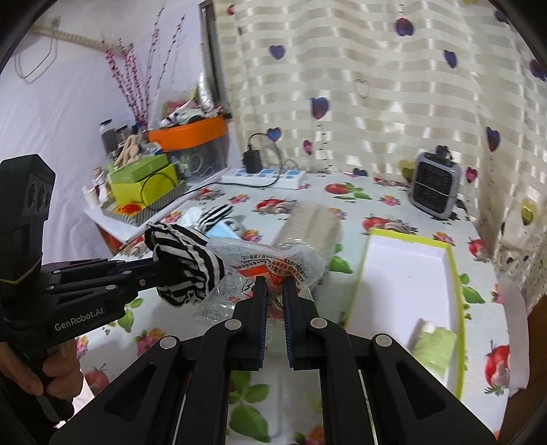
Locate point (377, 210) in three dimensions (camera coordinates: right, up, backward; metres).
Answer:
(0.235, 0.044, -0.426)

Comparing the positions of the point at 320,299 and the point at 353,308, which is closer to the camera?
the point at 353,308

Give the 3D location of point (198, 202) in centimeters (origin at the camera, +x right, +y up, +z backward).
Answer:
(-20.4, 7.5, -55.2)

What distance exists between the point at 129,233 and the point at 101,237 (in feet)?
2.394

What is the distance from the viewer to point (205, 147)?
68.7 cm

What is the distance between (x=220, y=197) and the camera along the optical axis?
1.850 ft

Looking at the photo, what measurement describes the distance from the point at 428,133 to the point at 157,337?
2.335 ft

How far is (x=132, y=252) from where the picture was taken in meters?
0.403

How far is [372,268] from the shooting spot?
0.950 feet

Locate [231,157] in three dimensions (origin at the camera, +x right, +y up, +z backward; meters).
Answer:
(-0.157, 0.280, -0.779)

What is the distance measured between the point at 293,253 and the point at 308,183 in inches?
18.66

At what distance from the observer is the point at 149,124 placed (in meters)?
0.617

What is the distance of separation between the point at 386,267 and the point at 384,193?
277 mm

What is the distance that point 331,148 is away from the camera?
22.02 inches

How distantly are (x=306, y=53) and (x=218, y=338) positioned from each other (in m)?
0.633

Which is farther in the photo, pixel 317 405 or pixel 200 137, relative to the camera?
pixel 200 137

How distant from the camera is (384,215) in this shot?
0.404 meters

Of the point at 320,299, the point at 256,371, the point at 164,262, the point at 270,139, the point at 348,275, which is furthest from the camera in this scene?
the point at 270,139

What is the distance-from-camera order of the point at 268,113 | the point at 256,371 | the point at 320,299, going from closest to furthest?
the point at 256,371 < the point at 320,299 < the point at 268,113

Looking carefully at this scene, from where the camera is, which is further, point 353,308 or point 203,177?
point 203,177

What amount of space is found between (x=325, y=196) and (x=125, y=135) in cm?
111.0

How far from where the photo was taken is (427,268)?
10.47 inches

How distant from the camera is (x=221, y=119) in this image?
0.648m
